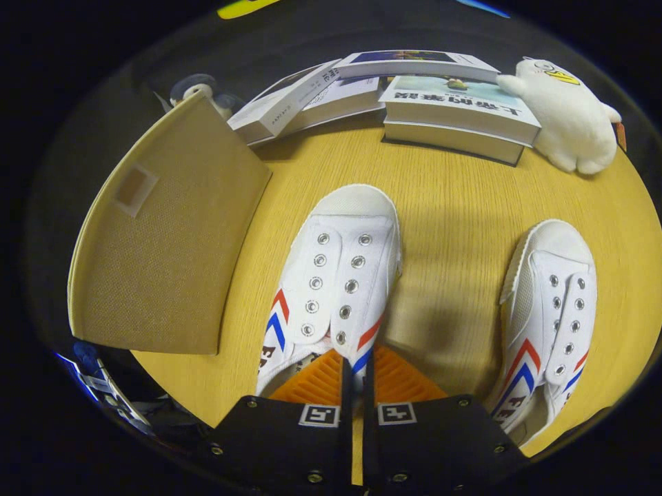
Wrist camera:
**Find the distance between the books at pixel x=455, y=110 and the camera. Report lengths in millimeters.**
around 156mm

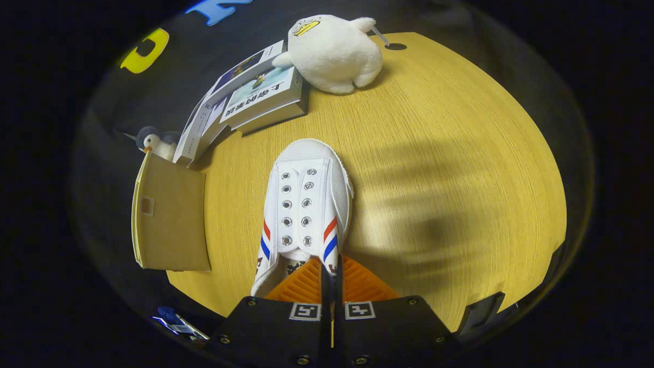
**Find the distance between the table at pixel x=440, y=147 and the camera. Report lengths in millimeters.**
around 188mm

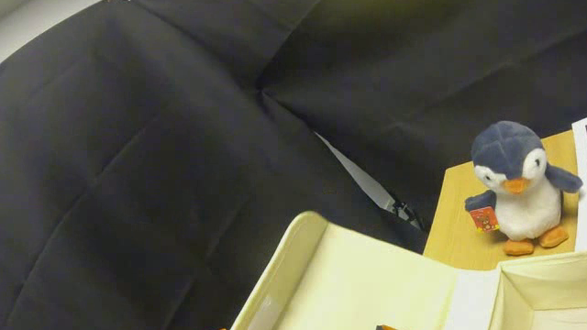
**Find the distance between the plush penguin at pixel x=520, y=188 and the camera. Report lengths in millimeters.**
around 304mm

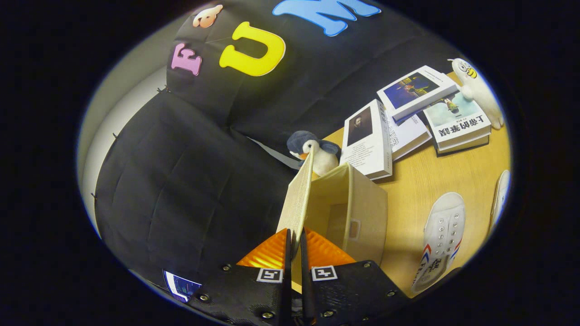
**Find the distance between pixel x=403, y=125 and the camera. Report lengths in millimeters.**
around 289mm

